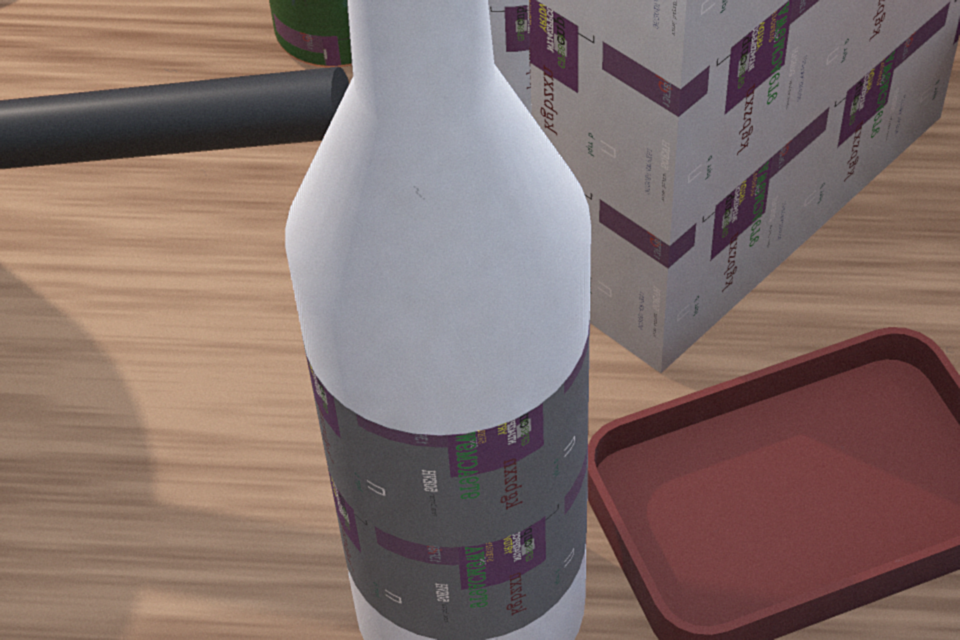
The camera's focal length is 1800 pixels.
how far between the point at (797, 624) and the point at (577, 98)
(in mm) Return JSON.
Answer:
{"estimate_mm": 183}
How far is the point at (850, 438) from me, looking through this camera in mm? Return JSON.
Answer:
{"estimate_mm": 622}
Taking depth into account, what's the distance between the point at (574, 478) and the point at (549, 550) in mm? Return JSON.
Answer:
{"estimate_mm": 26}
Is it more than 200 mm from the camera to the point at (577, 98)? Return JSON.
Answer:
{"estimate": true}
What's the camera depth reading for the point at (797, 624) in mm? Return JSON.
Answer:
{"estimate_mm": 577}
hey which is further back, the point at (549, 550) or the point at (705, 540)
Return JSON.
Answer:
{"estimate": "point at (705, 540)"}
